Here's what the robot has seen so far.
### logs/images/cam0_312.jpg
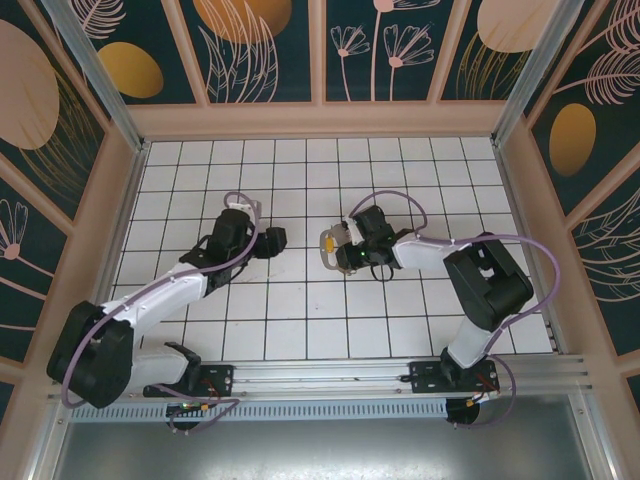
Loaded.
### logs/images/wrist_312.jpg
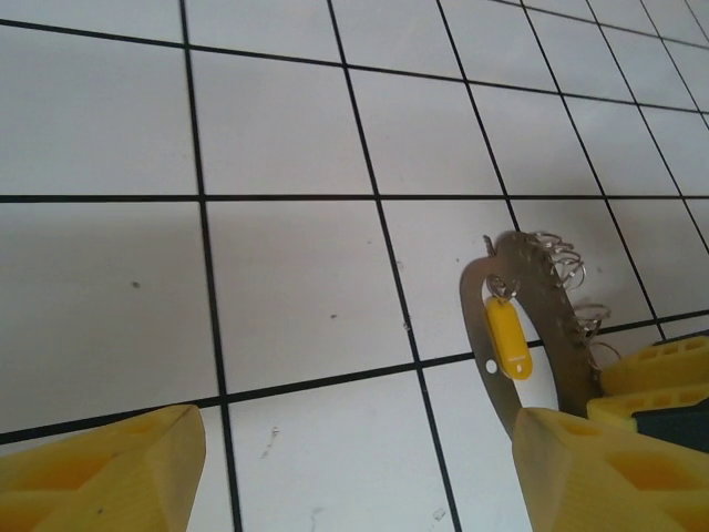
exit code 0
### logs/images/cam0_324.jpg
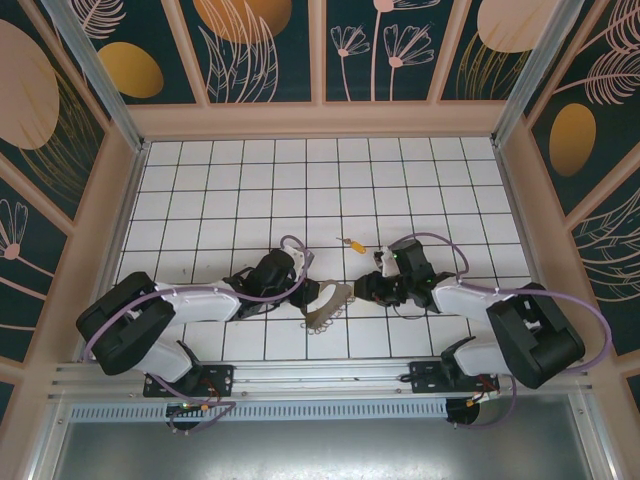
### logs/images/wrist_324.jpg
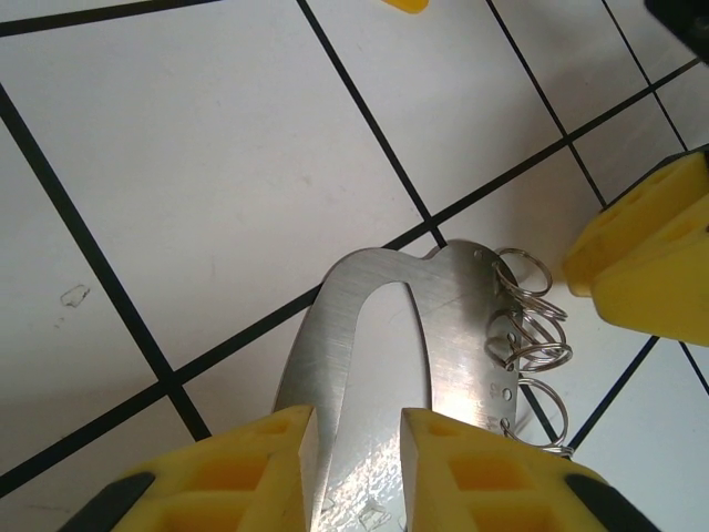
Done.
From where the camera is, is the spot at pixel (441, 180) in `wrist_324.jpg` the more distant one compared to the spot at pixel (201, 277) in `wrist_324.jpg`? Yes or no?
yes
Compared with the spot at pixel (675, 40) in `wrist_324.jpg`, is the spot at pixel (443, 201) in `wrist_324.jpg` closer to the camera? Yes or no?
yes
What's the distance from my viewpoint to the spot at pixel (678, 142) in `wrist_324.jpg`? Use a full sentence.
The camera's distance to the spot at pixel (678, 142) in `wrist_324.jpg` comes out to 0.256 m.
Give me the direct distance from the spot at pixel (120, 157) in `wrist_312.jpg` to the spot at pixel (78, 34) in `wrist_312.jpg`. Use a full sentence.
The real-world distance between the spot at pixel (120, 157) in `wrist_312.jpg` and the spot at pixel (78, 34) in `wrist_312.jpg` is approximately 0.078 m.
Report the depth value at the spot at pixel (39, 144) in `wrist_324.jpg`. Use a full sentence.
By my estimate, the spot at pixel (39, 144) in `wrist_324.jpg` is 0.109 m from the camera.
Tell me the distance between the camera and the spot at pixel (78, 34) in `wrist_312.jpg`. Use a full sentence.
By my estimate, the spot at pixel (78, 34) in `wrist_312.jpg` is 0.231 m from the camera.
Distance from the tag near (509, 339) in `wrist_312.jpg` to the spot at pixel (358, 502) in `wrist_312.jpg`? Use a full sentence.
Measured in 3D, the distance from the spot at pixel (358, 502) in `wrist_312.jpg` to the tag near (509, 339) in `wrist_312.jpg` is 0.124 m.
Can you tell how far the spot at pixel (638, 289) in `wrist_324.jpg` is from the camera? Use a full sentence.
The spot at pixel (638, 289) in `wrist_324.jpg` has a depth from the camera of 0.125 m.
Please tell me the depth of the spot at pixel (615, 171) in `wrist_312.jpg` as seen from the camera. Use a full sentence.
The picture puts the spot at pixel (615, 171) in `wrist_312.jpg` at a depth of 0.358 m.
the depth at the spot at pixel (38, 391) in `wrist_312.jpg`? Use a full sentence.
The spot at pixel (38, 391) in `wrist_312.jpg` has a depth from the camera of 0.169 m.
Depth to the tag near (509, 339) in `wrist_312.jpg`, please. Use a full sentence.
The tag near (509, 339) in `wrist_312.jpg` is at a depth of 0.254 m.
